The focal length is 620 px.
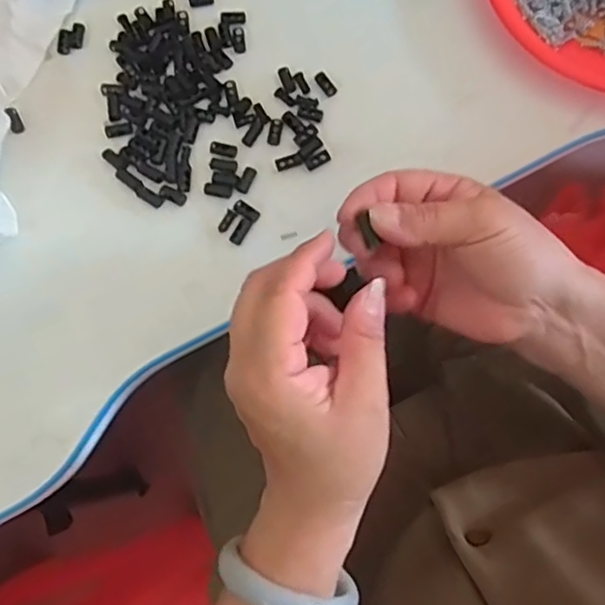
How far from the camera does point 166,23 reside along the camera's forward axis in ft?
1.550

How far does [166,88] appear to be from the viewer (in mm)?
460

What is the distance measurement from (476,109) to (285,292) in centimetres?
23.1

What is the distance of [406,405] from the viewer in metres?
0.494

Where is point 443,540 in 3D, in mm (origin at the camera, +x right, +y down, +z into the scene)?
(80, 130, 349)

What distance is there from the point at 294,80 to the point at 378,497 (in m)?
0.304

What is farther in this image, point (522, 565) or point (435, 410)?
point (435, 410)

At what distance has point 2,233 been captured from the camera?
442 mm

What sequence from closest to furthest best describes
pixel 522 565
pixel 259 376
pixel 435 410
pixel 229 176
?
pixel 259 376
pixel 522 565
pixel 229 176
pixel 435 410

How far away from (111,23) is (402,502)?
0.416 metres

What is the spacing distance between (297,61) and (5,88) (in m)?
0.220

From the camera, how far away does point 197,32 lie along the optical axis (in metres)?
0.468

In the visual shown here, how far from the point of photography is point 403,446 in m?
0.475

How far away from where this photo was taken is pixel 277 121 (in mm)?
441

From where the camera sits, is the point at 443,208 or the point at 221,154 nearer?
the point at 443,208

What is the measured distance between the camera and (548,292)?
30.0 centimetres

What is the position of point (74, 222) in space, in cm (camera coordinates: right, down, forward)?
(-15.6, -5.7, 44.4)

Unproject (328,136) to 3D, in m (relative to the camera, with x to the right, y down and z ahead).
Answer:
(0.020, -0.119, 0.433)

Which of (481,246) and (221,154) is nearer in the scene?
(481,246)

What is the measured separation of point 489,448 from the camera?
17.69 inches

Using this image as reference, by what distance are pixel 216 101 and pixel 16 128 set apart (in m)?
0.150

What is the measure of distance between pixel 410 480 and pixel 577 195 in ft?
2.490

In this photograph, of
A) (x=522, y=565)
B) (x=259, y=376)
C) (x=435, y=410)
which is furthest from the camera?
(x=435, y=410)
